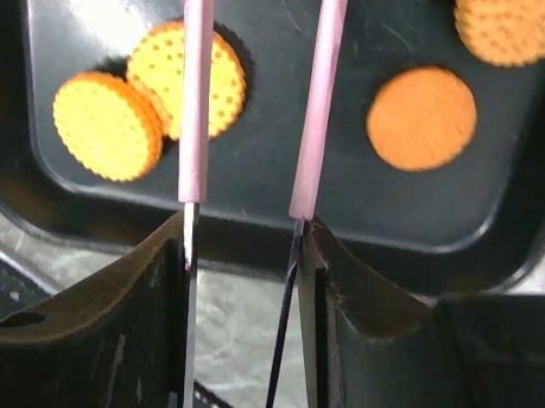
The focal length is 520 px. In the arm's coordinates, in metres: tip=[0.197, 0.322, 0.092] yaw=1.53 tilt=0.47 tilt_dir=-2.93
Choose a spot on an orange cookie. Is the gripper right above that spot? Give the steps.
Orange cookie: pixel (420, 115)
Spot straight below the gripper: (279, 129)
Gap right in the picture ≈ 0.058 m
Gap up in the picture ≈ 0.010 m
Picture right, in the arm's axes = (cos(yaw), sin(yaw)) = (cos(1.53), sin(1.53)) = (0.041, 0.999)
Picture up, in the arm's axes = (-sin(yaw), cos(yaw)) = (-0.999, 0.041)
Move = gap right * picture right + gap up * picture up = 0.058 * (0.041, 0.999) + 0.010 * (-0.999, 0.041) = (-0.008, 0.058) m
Target = tip + move = (0.197, 0.322) + (-0.008, 0.058) = (0.189, 0.380) m
Distance to move = sqrt((-0.008)^2 + 0.058^2) = 0.059 m
Lined up (within 0.02 m)? 0.059 >= 0.02, so no
